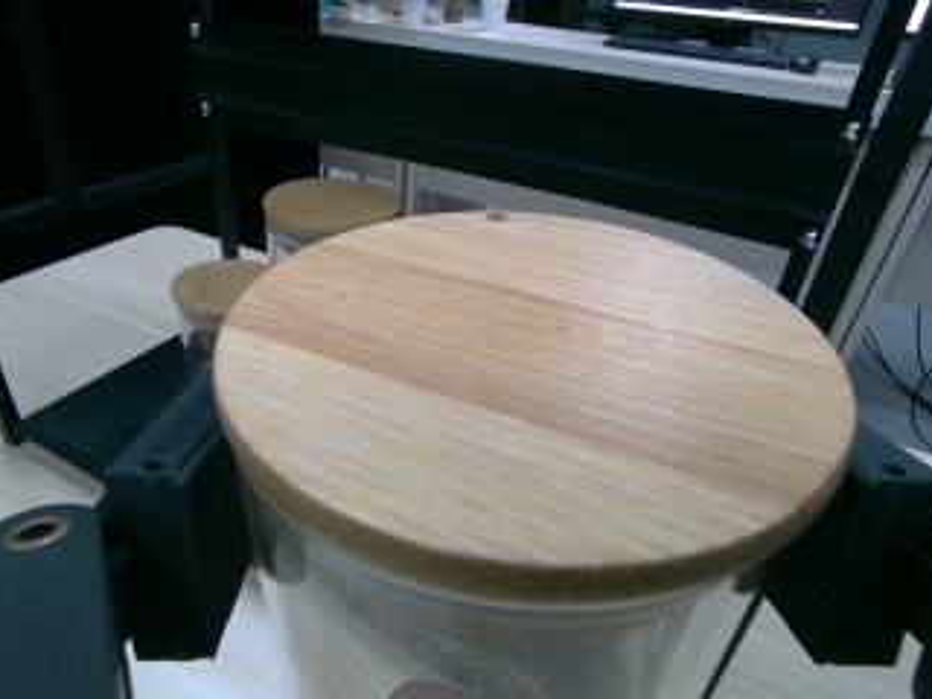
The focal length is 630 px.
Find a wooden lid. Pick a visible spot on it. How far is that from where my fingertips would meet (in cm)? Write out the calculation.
Where the fingertips would meet: pixel (476, 398), depth ≈ 11.2 cm
Wooden lid: pixel (537, 409), depth ≈ 6.3 cm
Ahead = object depth − fingertip depth = 6.3 − 11.2 = -4.9 cm
Right of the fingertips ≈ 0.2 cm
Down from the fingertips ≈ -0.3 cm
Distance = √(ahead² + right² + down²) = √((-4.9)² + 0.2² + (-0.3)²) = 4.9 cm
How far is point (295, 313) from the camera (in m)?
0.076
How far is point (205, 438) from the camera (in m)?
0.074
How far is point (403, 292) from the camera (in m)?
0.080
